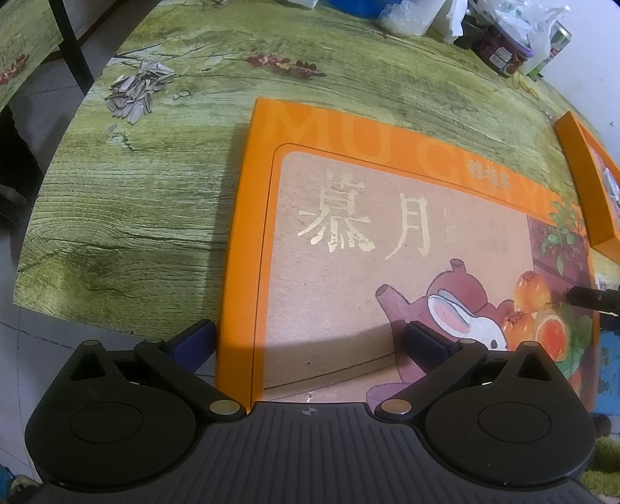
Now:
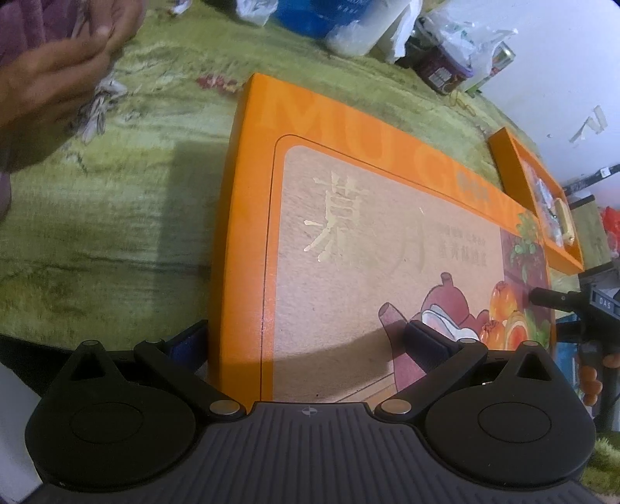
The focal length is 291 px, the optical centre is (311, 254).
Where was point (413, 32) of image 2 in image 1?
[467, 10]
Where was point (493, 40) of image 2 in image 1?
[547, 19]
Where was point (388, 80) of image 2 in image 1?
[448, 59]
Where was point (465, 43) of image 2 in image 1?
[521, 22]
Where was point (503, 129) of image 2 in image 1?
[567, 114]
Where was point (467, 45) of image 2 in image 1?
[523, 24]
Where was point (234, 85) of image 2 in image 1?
[287, 63]
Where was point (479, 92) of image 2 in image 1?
[540, 76]
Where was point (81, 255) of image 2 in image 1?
[123, 233]
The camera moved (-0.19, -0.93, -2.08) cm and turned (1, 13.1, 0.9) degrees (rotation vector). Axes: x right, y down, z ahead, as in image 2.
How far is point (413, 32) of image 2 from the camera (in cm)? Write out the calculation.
Match in image 1: (467, 10)
Lens distortion: too large to triangulate
Depth by eye ≈ 33.6 cm
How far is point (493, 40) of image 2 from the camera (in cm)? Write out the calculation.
Match in image 1: (547, 19)
Lens distortion: too large to triangulate
Depth by eye ≈ 37.1 cm
